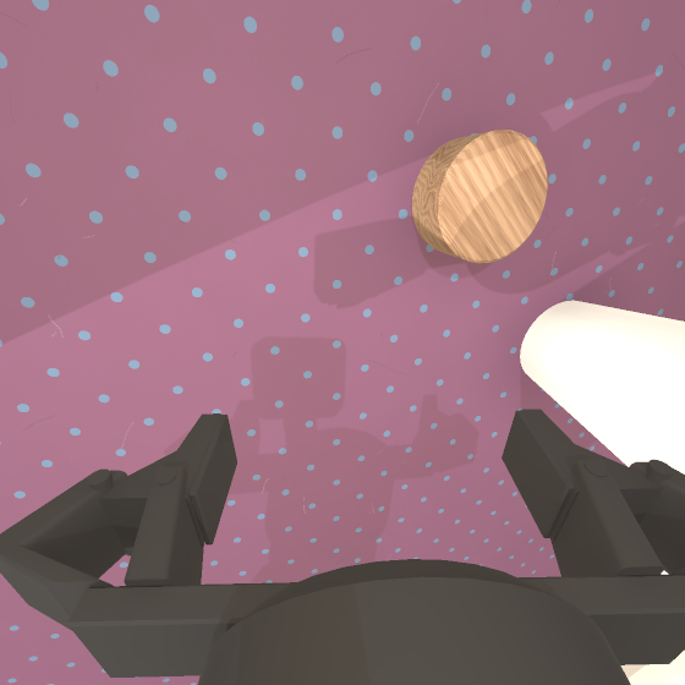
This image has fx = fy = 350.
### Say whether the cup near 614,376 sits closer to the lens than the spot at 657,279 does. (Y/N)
Y.

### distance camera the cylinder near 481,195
5.4 inches.

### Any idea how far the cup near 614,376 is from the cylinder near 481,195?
3.8 inches.

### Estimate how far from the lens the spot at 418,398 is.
8.1 inches.

